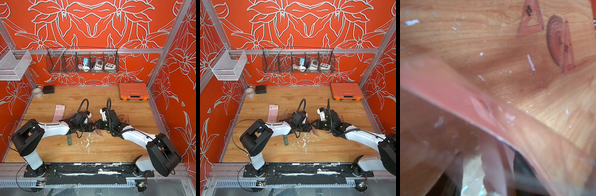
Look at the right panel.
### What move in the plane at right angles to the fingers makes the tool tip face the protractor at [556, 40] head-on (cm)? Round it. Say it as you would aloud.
Fourteen centimetres to the right, then eight centimetres up

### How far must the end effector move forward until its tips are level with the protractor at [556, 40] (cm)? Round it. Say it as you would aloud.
Nineteen centimetres

